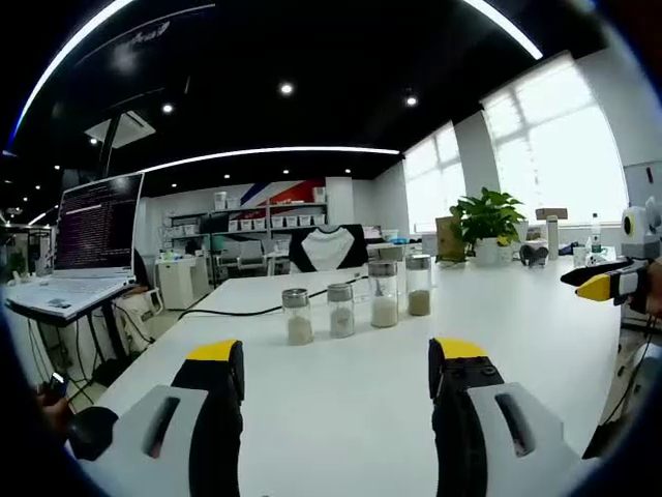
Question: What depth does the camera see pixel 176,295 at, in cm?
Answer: 252 cm

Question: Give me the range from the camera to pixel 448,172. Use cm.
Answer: 305 cm

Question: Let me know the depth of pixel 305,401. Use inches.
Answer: 8 in

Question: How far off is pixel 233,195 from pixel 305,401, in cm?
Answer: 567 cm

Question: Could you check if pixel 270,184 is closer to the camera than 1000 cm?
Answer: Yes

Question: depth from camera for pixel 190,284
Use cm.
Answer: 288 cm

